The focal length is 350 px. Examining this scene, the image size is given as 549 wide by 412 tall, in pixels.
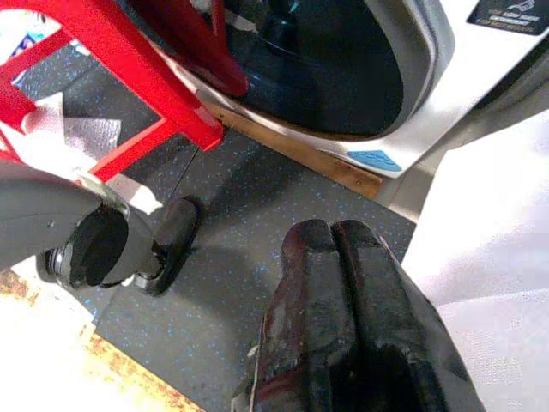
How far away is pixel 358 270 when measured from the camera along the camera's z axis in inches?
2.63

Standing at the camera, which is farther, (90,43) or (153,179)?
(153,179)

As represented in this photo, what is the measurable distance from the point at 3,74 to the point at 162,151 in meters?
0.364

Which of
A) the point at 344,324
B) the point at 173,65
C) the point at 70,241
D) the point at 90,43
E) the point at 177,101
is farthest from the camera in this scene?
the point at 173,65

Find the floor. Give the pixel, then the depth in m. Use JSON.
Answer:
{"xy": [215, 284], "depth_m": 0.675}

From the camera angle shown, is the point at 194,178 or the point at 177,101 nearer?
the point at 177,101

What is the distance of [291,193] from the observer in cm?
68.6

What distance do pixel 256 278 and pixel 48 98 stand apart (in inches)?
25.73

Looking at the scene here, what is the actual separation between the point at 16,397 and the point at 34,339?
4.85 inches

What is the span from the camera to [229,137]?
2.370 ft

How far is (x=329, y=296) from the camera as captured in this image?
0.203 feet

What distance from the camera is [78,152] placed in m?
0.776

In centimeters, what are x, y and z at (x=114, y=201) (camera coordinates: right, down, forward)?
(-16.7, 0.0, 35.8)

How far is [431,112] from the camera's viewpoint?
0.415 meters

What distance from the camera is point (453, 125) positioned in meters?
0.425

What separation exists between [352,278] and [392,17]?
0.855 ft

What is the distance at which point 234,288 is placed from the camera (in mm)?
670

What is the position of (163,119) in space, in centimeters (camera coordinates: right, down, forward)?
(-19.2, -14.1, 59.2)
